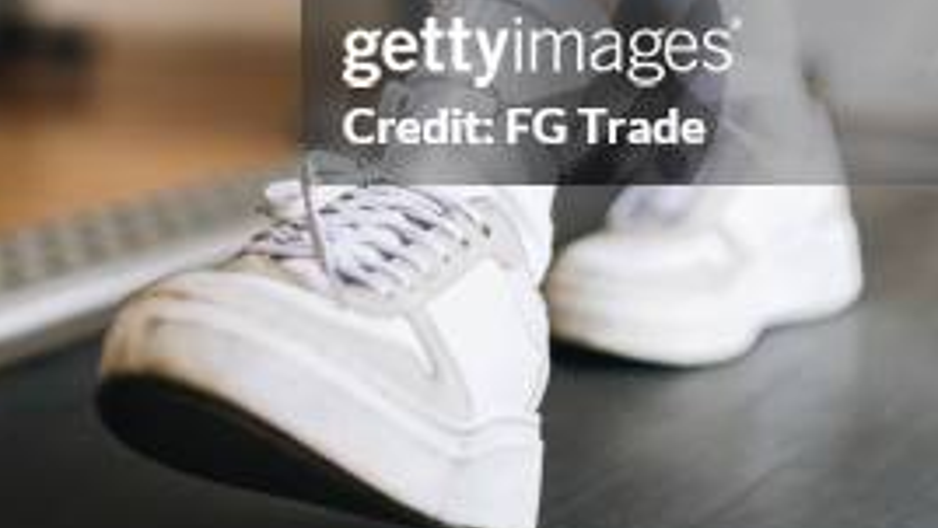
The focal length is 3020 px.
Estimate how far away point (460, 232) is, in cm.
130.4
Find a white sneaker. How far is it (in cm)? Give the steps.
Location: (348, 361)
Edges: (103, 358), (544, 365)
Size in the image = √((544 − 103)² + (365 − 358)²) = 441 px
True size ≈ 18.2 cm
Depth = focal length × true size / size in the image = 3020 × 18.2 / 441 = 124.6 cm
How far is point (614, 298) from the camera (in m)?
1.612
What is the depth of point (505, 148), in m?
1.328
